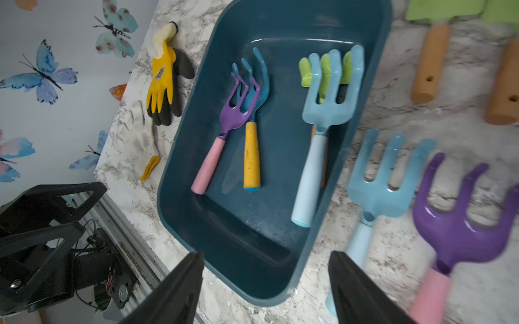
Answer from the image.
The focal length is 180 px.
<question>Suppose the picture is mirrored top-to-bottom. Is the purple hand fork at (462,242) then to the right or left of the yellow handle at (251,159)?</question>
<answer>right</answer>
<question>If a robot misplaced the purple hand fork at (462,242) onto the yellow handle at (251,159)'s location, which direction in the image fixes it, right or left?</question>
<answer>right</answer>
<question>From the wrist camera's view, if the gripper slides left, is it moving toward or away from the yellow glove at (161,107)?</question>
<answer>toward</answer>
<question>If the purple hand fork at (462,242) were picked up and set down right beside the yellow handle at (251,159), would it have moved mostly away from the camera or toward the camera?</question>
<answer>away from the camera</answer>
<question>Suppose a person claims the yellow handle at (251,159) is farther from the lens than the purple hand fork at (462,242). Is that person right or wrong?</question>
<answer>right</answer>
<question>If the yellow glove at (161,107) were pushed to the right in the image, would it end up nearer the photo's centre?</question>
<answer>yes</answer>
